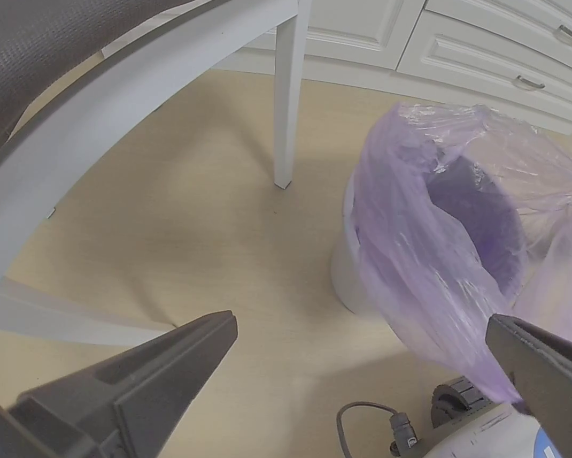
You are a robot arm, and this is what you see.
The z-distance from the camera to the surface at <205, 9> is 15.4 cm.
Looking at the surface at <285, 24> and the surface at <334, 186>, the camera sits closer to the surface at <285, 24>.
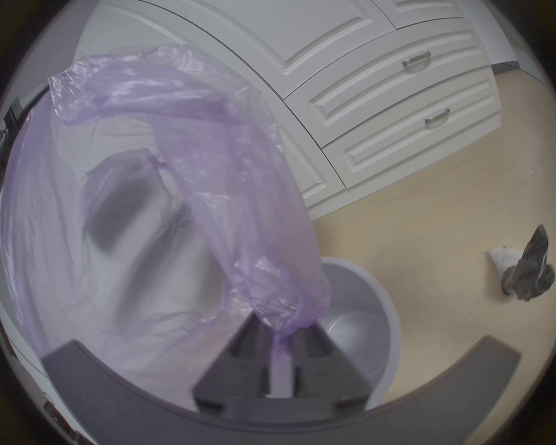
The z-distance from the camera to the surface at <335, 335> is 30.6 cm.
